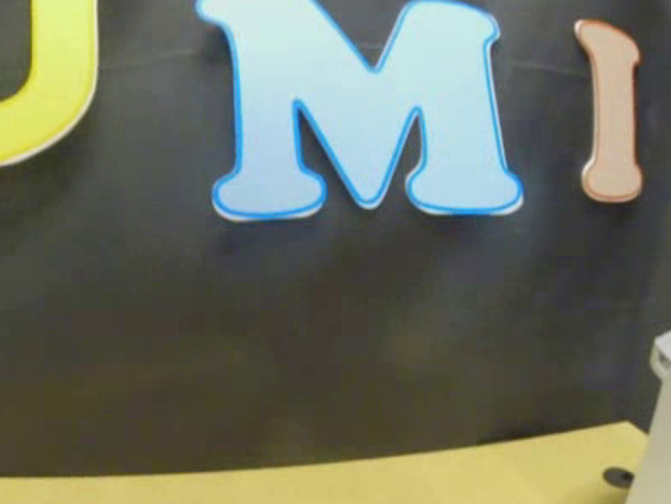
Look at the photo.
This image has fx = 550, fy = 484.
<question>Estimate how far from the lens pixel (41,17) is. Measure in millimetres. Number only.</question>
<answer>460</answer>
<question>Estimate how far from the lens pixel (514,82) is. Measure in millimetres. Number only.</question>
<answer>626</answer>
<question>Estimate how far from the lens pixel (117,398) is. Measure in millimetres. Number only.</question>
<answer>520</answer>
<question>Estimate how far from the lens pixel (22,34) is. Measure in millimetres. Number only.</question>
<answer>460</answer>
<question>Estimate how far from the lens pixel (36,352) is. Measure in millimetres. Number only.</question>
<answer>490</answer>
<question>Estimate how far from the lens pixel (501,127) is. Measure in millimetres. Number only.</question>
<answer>621</answer>
